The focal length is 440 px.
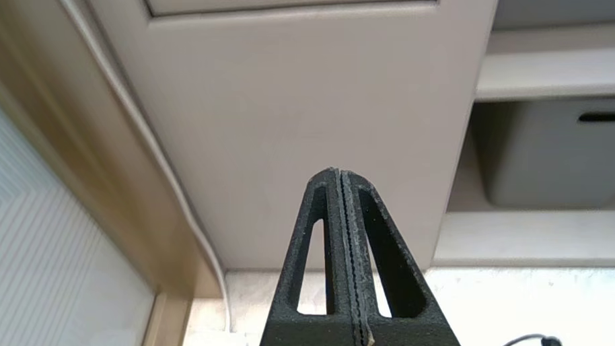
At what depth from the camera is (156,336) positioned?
731 mm

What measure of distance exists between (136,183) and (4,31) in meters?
0.254

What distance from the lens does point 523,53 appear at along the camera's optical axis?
0.567m

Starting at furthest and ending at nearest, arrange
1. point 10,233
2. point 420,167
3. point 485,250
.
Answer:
point 485,250, point 420,167, point 10,233

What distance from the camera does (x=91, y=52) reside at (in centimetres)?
45.6

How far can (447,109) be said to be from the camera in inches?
21.02

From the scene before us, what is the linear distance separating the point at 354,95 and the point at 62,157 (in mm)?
353

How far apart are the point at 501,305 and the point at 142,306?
2.088 ft

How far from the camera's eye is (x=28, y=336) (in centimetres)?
47.3

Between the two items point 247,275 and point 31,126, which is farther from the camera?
point 247,275

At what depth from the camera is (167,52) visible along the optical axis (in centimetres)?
49.7

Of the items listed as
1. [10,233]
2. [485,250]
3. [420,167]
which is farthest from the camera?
[485,250]

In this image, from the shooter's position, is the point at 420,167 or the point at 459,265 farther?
the point at 459,265

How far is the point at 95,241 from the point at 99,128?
16.3cm

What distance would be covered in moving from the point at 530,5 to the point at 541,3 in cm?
1.2

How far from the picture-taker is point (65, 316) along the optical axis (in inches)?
20.99

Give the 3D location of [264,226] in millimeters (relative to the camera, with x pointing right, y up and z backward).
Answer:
(-74, -92, -748)

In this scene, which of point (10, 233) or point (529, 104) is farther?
point (529, 104)

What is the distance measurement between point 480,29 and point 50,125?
474 millimetres

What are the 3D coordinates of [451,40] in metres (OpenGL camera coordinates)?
(0.149, 0.138, -0.468)

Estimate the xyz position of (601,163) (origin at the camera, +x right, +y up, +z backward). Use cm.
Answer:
(49.7, 1.5, -75.0)

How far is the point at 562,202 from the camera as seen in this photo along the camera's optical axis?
0.844 metres

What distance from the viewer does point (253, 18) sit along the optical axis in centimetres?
46.4
